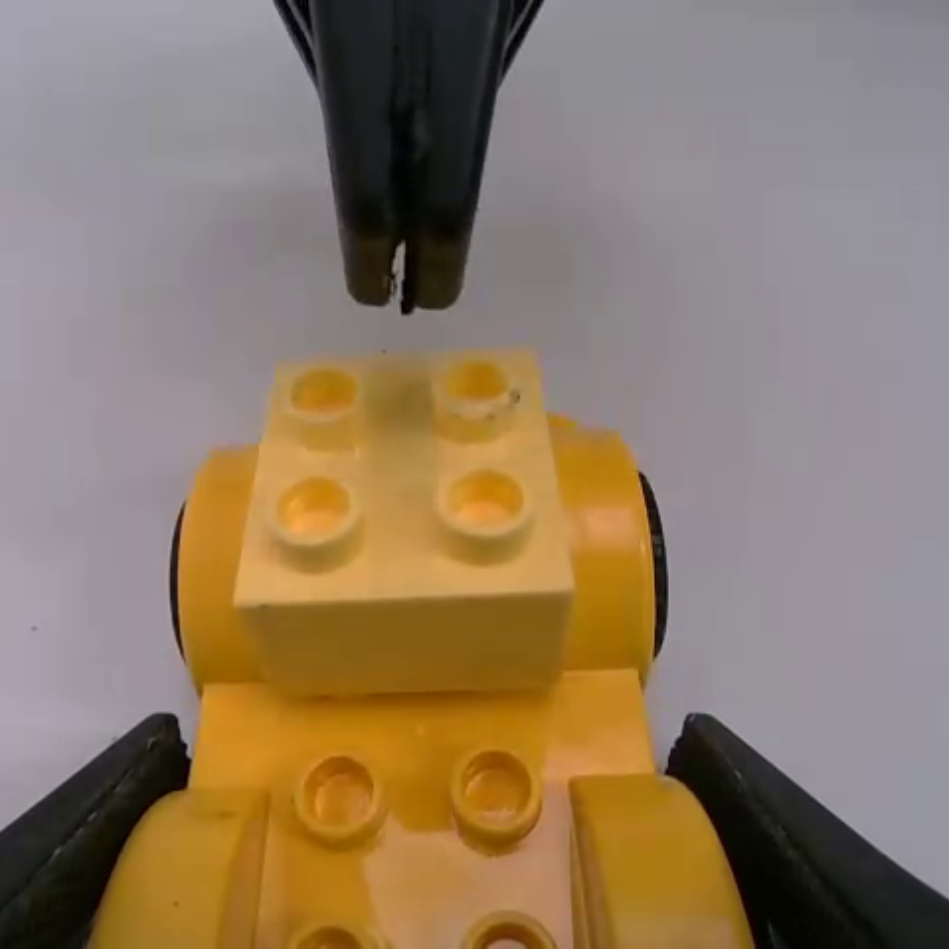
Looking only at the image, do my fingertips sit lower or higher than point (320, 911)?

In the image, the fingertips appear higher than point (320, 911).

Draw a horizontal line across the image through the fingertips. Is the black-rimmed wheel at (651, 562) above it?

Yes.

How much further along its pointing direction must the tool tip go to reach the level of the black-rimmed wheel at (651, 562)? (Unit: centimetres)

Projected onto the approach axis, the distance from the fingertips to the black-rimmed wheel at (651, 562) comes to 0.5cm.

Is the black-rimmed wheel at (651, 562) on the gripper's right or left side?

The black-rimmed wheel at (651, 562) is positioned to the gripper's right.

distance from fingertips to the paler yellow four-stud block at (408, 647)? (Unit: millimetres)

The straight-line distance between the gripper tips and the paler yellow four-stud block at (408, 647) is 24mm.

